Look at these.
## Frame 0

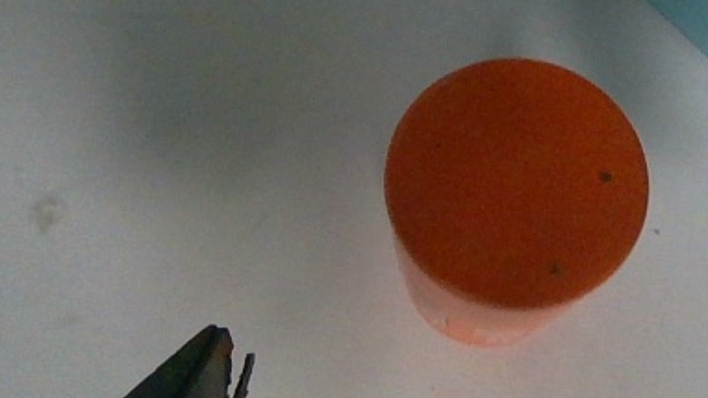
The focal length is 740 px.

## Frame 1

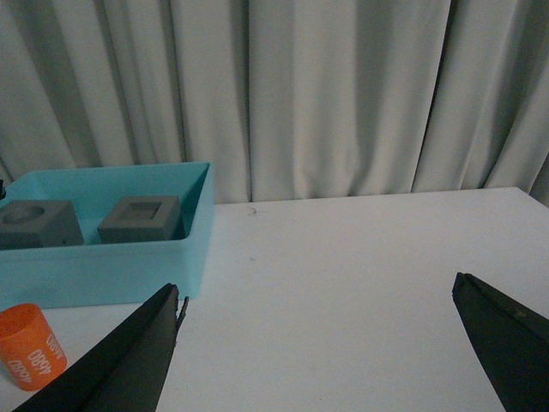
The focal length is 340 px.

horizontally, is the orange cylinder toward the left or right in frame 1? left
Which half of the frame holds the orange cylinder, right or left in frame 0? right
